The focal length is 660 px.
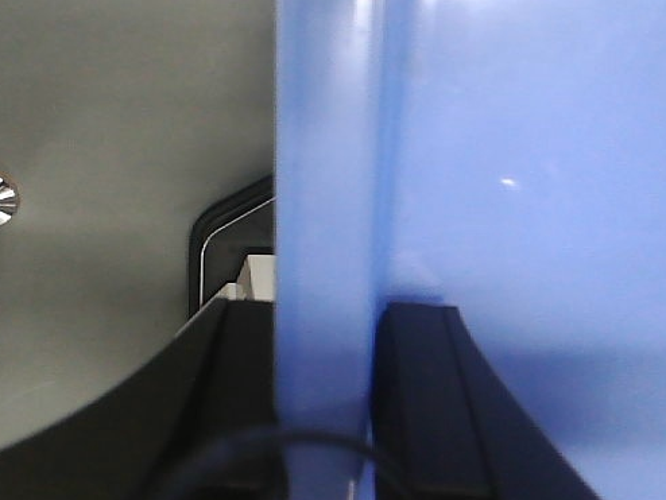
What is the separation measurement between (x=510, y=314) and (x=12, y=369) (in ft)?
3.285

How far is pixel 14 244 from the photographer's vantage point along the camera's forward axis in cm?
104.0

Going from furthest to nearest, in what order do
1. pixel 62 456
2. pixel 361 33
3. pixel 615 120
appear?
pixel 615 120, pixel 361 33, pixel 62 456

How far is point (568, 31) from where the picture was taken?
11.9cm

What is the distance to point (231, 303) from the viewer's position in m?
0.117

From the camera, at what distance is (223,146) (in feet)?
3.476

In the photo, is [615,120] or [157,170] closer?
[615,120]

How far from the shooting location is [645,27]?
12.0 centimetres

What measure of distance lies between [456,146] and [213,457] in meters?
0.071

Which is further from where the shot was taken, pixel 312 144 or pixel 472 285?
pixel 472 285

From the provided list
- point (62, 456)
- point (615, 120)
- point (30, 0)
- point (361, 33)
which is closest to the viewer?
point (62, 456)

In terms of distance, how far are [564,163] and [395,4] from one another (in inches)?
1.76

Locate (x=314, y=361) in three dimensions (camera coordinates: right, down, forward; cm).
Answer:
(-0.3, 1.7, 10.4)

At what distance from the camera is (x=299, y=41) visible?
0.302 ft

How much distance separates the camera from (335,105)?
0.315 feet

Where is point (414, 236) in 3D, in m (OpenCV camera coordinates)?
(0.016, -0.003, 0.130)

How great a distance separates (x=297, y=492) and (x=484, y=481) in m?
0.038

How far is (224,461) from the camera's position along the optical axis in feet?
0.277

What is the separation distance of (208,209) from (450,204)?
85.3cm

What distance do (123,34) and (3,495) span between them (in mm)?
969

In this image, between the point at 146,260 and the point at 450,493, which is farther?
the point at 146,260

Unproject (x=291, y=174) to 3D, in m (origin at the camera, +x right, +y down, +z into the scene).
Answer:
(-0.006, -0.011, 0.098)

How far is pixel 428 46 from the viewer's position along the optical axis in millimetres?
118
